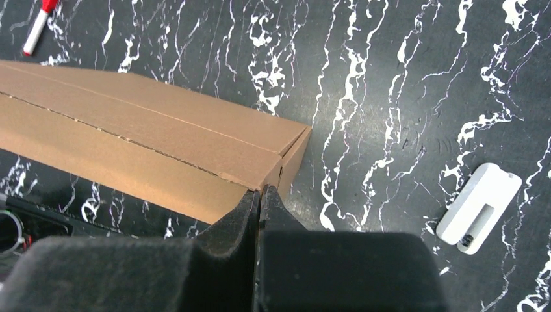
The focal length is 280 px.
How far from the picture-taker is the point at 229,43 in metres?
0.380

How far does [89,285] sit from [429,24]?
413mm

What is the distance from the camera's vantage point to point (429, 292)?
0.029 metres

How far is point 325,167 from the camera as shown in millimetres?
367

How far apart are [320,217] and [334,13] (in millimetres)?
263

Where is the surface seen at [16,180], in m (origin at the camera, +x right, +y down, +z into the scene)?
(-0.413, 0.034, 0.444)

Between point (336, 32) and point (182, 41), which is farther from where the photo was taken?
point (182, 41)

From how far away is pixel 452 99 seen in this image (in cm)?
34.0

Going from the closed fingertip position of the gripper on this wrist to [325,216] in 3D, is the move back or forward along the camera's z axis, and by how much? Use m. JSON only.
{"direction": "forward", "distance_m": 0.221}

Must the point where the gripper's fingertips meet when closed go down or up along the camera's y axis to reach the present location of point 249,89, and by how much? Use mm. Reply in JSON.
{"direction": "up", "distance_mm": 111}

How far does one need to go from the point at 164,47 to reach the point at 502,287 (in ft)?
1.768

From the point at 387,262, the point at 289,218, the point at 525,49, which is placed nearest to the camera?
the point at 387,262

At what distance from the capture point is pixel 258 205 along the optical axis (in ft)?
0.388

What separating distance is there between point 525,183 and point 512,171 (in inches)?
0.80

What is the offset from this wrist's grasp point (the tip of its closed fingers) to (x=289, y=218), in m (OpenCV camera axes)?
(0.012, 0.003, -0.052)

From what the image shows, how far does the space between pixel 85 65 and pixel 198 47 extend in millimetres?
180

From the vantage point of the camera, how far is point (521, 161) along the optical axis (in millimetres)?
331

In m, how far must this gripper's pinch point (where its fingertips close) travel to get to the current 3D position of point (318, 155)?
0.229

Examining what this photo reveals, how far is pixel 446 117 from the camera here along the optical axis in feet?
1.121

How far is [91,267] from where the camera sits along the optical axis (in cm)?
3.1

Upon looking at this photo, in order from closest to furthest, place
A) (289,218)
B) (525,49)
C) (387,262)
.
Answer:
(387,262), (289,218), (525,49)

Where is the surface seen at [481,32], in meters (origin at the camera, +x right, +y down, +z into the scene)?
(0.244, -0.150, 0.332)

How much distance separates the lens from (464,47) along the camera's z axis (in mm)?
335

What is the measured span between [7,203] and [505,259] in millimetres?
713

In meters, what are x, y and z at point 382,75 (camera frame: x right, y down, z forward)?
(0.133, -0.104, 0.351)

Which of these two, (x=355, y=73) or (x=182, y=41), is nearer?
(x=355, y=73)

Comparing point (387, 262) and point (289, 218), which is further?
point (289, 218)
